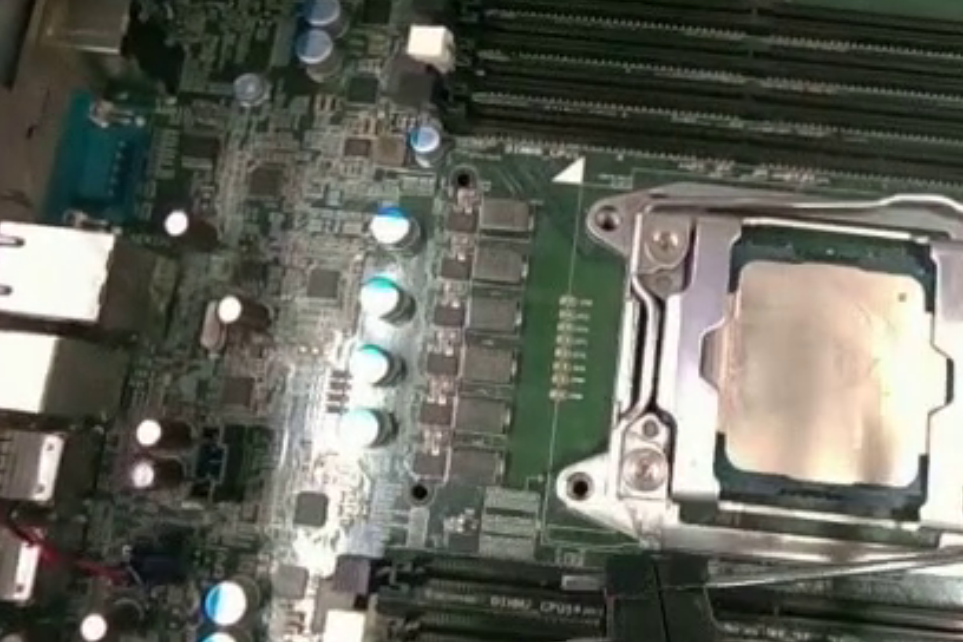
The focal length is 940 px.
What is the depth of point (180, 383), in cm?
19.4
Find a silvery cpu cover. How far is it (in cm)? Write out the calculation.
Position in the image: (662, 345)
Edge pixels: (809, 570), (825, 200)
Apparent size = sqrt((825 - 809)^2 + (570 - 200)^2) = 370 px
True size: about 7.6 cm
Distance from the camera = focal length * true size / apparent size = 940 * 7.6 / 370 = 19.3 cm
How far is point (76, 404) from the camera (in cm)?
17.6
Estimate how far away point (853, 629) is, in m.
0.182
